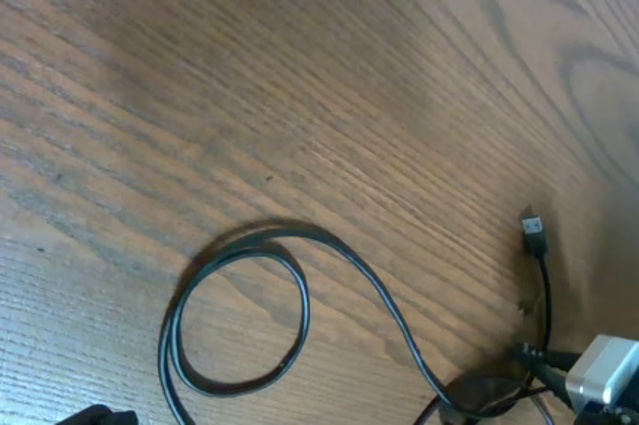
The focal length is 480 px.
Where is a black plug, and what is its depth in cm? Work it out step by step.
Pixel: (536, 236)
Edge pixels: (531, 216), (539, 258)
Size in pixels = sqrt((539 - 531)**2 + (258 - 216)**2) = 43 px
Real size ~ 3.3 cm
Depth = focal length * real size / size in pixels = 480 * 3.3 / 43 = 36.8 cm
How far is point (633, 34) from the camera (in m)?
0.381
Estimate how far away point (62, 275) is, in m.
0.213
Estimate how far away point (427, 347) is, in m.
0.325
